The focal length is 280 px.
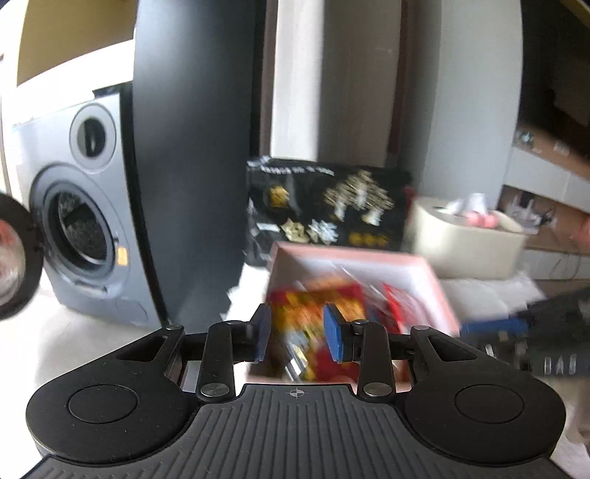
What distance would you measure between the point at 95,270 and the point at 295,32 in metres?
0.945

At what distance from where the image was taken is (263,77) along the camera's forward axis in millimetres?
475

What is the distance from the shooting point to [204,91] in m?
0.531

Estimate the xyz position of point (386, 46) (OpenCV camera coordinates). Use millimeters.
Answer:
(305, -657, 711)

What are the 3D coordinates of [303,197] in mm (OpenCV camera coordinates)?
(12, -63, 379)

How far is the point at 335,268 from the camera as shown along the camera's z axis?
349 mm

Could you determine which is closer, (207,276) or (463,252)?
(463,252)

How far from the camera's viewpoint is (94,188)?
622 millimetres

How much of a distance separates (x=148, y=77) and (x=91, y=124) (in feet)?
0.666

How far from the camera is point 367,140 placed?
0.874 metres

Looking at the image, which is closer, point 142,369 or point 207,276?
point 142,369

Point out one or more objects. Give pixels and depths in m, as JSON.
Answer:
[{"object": "blurred red-and-yellow snack packet", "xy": [313, 317], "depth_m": 0.253}, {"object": "open washing machine", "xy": [85, 236], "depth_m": 0.806}]

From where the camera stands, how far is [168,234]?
719mm

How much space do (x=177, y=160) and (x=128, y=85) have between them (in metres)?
0.250

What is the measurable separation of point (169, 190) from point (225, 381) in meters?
0.689

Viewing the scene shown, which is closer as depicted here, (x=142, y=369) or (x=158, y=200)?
(x=142, y=369)

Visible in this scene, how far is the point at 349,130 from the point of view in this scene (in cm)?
84.0

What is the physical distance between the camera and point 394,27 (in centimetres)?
67.6
